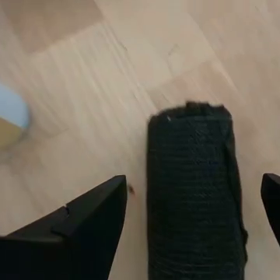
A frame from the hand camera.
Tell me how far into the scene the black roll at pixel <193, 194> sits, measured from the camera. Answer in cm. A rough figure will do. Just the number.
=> 11
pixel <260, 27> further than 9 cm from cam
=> yes
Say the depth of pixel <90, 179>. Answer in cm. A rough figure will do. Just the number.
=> 14
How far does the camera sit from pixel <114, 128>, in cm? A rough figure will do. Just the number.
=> 14
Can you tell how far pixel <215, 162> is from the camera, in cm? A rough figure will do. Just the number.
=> 11
